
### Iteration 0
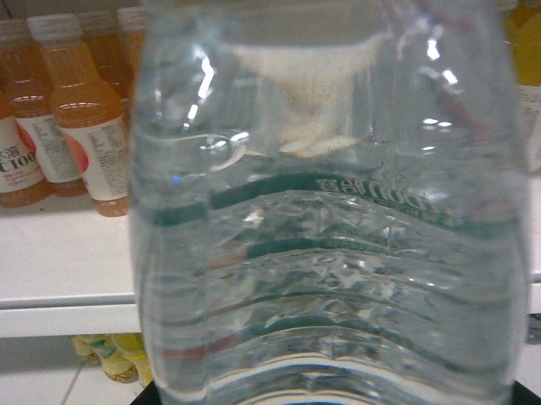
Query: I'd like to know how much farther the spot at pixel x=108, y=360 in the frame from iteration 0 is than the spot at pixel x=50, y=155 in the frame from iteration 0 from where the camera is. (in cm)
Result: 10.0
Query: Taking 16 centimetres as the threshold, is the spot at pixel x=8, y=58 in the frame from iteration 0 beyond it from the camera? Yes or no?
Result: yes

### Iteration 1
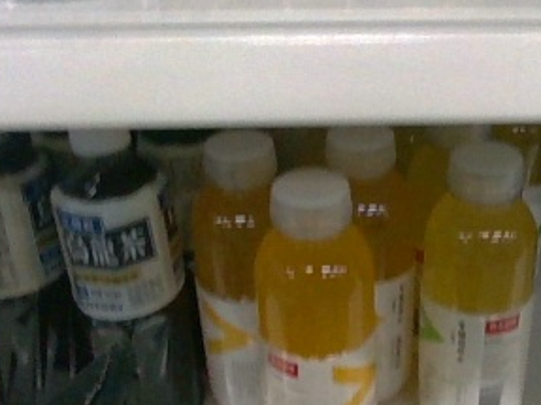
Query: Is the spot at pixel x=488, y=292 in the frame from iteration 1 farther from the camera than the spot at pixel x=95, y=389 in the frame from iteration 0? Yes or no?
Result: no
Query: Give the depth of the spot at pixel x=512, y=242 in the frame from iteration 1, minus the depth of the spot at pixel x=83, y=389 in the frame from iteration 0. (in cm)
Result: -14.3
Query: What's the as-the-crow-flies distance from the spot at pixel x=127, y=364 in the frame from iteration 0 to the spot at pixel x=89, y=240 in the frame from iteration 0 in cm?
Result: 26.3
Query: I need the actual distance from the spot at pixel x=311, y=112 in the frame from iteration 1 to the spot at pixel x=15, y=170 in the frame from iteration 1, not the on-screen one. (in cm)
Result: 24.7
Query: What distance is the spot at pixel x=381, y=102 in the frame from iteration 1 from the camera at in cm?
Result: 23.7
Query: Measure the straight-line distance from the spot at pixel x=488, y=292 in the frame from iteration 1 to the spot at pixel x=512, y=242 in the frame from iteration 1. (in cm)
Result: 3.1
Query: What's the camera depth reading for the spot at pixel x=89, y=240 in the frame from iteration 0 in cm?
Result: 35.1
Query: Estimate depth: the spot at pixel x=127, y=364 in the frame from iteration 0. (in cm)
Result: 51.2
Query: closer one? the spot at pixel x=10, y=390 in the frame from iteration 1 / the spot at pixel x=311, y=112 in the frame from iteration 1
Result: spot at pixel x=311, y=112 in the frame from iteration 1
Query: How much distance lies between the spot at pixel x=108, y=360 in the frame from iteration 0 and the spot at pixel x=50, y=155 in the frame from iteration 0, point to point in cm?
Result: 30.8
